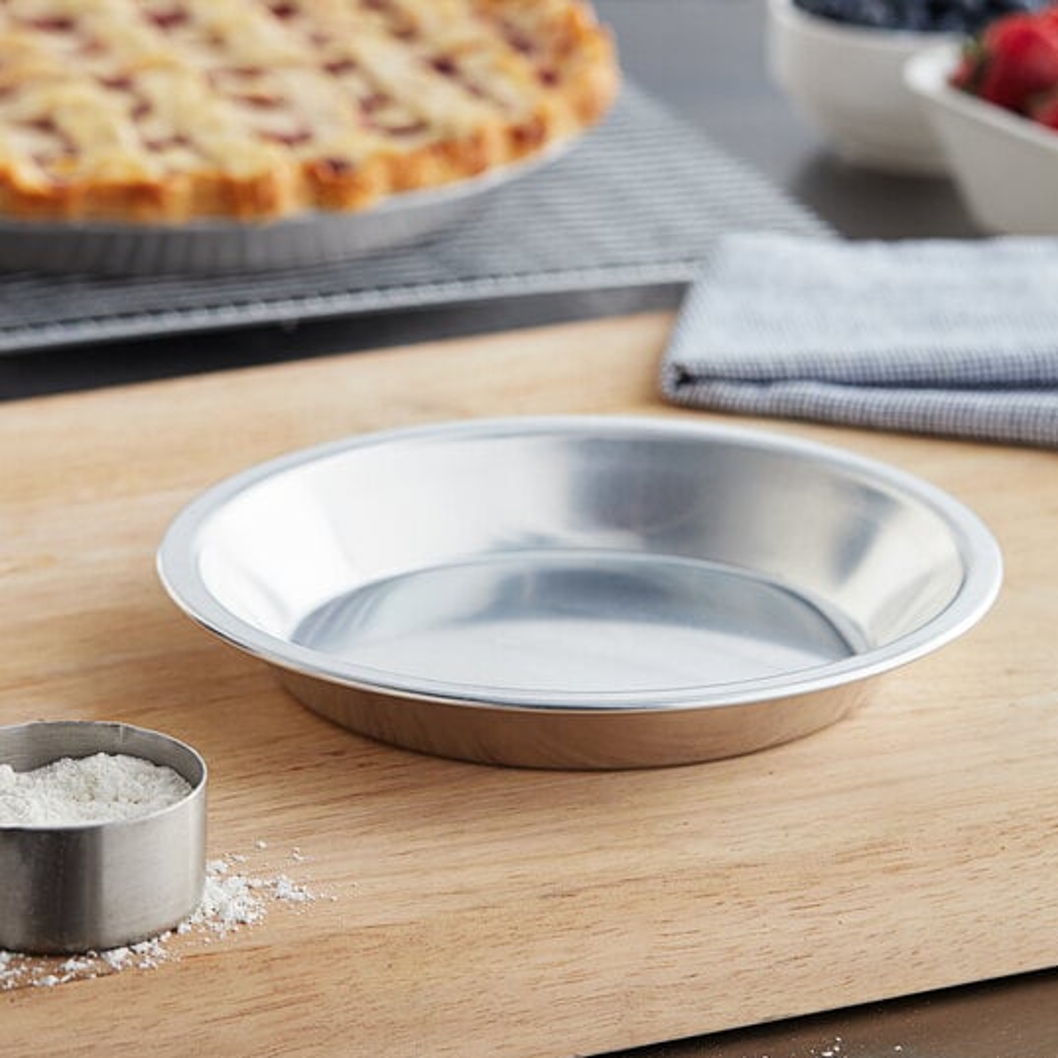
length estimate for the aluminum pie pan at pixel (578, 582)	223 mm
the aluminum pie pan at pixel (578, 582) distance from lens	891 mm
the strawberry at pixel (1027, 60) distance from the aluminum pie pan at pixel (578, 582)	440 mm
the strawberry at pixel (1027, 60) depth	1245 mm
